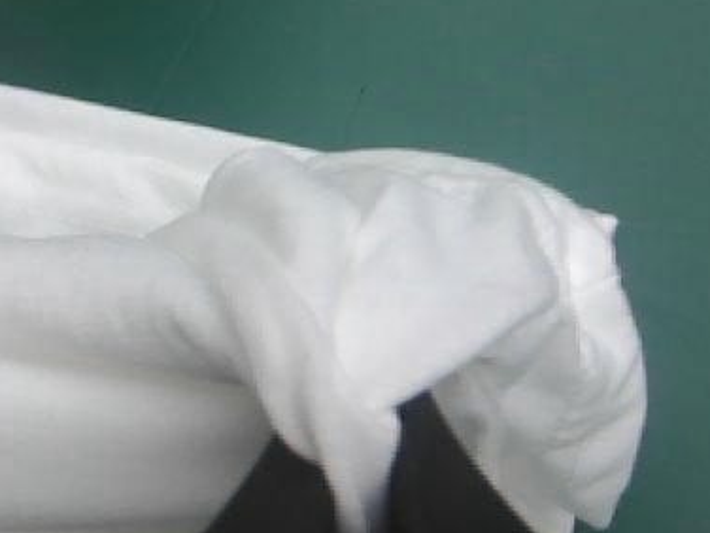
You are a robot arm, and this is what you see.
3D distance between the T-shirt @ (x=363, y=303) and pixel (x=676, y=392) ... 4.5 inches.
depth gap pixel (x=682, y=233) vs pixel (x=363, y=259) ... 3.4 inches.
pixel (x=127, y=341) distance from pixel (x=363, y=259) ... 1.5 inches.
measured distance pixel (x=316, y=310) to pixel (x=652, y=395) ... 4.6 inches.
